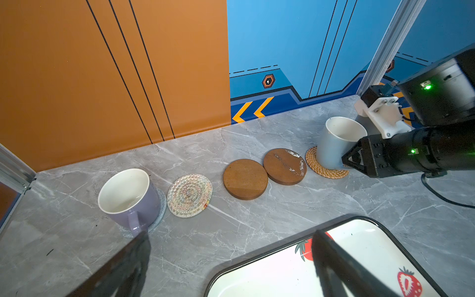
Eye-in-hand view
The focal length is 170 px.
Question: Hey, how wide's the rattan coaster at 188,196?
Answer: 10.2 cm.

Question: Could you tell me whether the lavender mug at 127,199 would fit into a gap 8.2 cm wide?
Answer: Nope.

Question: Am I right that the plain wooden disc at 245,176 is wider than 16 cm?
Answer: Nope.

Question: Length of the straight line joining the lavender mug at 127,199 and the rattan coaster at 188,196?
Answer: 12.7 cm.

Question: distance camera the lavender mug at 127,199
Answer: 35.6 cm.

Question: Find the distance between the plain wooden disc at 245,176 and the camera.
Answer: 40.9 cm.

